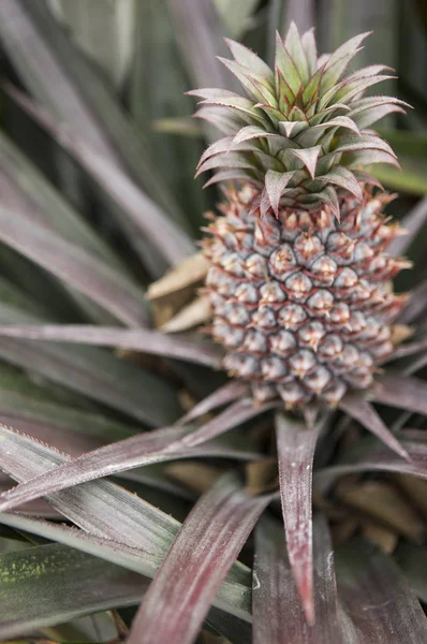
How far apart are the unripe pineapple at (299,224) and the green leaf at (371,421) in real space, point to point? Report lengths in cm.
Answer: 11.8cm
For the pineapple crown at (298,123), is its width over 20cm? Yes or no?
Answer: no
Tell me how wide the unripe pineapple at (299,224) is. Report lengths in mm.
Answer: 103mm
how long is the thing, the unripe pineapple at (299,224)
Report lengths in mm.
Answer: 208mm
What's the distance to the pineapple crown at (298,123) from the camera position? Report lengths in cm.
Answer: 49.0cm
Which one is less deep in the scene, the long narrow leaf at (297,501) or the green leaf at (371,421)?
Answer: the long narrow leaf
